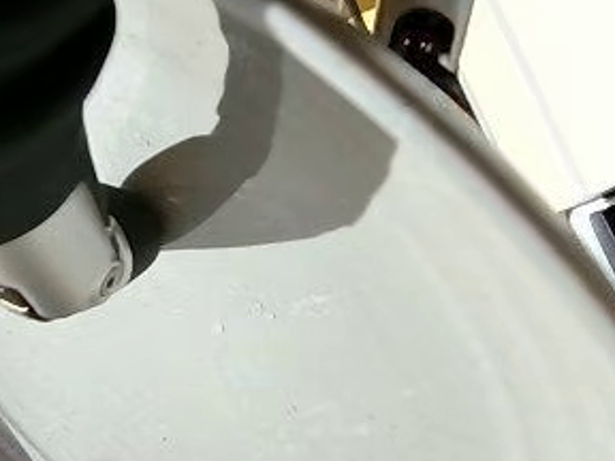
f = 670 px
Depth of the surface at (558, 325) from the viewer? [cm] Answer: 8.0cm
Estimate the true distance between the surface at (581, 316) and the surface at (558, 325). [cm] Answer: 0.4cm
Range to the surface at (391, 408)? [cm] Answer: 11.6cm
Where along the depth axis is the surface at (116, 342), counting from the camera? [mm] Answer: 153mm
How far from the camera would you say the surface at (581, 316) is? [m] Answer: 0.077m
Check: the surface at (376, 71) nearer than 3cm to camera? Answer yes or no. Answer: No
